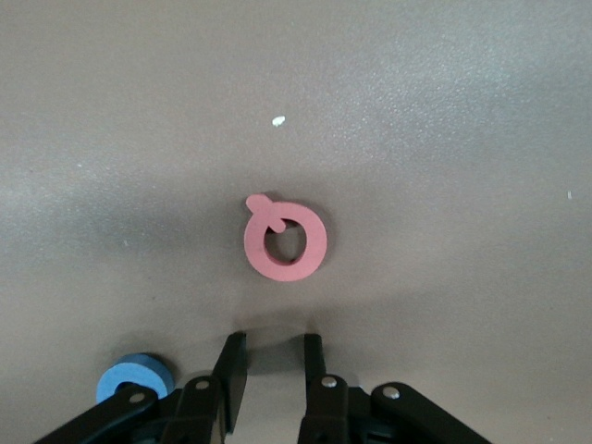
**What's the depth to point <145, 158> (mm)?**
Approximately 145 millimetres.

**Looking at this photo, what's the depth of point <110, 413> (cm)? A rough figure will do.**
Approximately 10 centimetres.

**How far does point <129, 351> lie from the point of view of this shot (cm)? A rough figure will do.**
Approximately 16 centimetres.

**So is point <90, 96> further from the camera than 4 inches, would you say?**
Yes.

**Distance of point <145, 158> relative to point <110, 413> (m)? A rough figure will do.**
Approximately 0.09 metres.

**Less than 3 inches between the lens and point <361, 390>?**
No.

